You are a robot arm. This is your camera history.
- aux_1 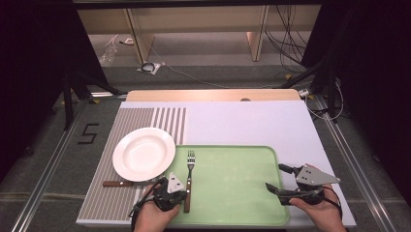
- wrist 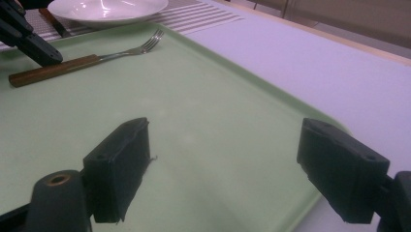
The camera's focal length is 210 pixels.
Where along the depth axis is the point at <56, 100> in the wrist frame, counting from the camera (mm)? roughly 248 millimeters
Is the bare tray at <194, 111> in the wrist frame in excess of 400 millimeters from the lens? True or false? false
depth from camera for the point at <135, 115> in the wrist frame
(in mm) roughly 237 millimeters
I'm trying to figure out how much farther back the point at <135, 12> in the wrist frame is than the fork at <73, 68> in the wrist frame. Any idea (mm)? roughly 156 millimeters
